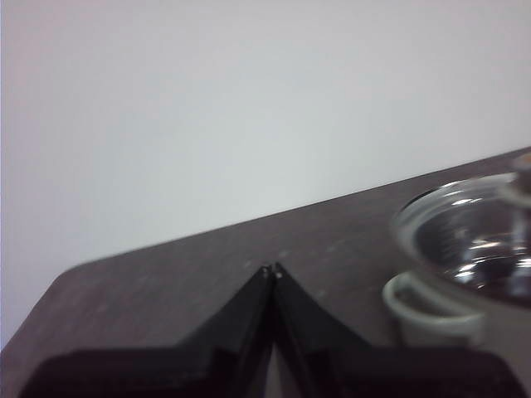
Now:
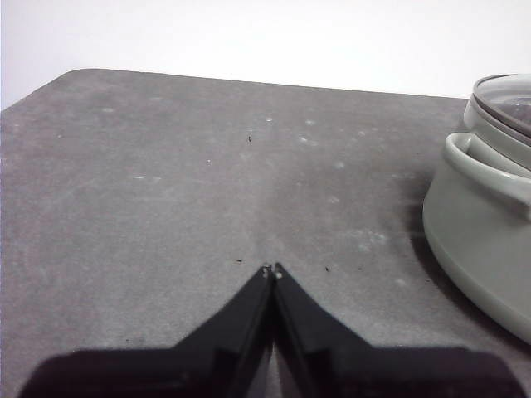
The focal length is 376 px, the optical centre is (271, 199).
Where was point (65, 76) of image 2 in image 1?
[56, 283]
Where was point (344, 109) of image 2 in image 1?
[310, 228]
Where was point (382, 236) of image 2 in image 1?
hidden
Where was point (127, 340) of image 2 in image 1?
out of view
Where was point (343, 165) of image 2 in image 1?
[322, 293]
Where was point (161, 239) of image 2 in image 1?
out of view
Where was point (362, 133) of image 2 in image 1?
[332, 250]
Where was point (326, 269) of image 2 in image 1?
out of view
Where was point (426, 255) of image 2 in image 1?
hidden
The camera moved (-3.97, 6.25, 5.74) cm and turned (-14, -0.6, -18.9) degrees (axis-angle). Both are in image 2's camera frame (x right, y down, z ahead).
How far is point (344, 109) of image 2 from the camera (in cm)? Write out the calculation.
Match in image 1: (310, 228)
Lens distortion: small
With the camera's turn undone = (310, 228) rotated by (14, 0.6, 18.9) degrees = (318, 149)
Disparity in y = 149 - 109 = 40 px
Pixels from centre = 149 - 199 = -50 px
Depth = (focal length * move down - pixels from centre * move ahead) / disparity = (376 * 6.25 - (-50) * 5.74) / 40 = (2350 - (-287)) / 40 = 2637 / 40 = 65.9 cm
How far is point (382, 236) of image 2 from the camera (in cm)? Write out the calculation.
Match in image 1: hidden, so can't triangulate
Depth ≈ 35.6 cm
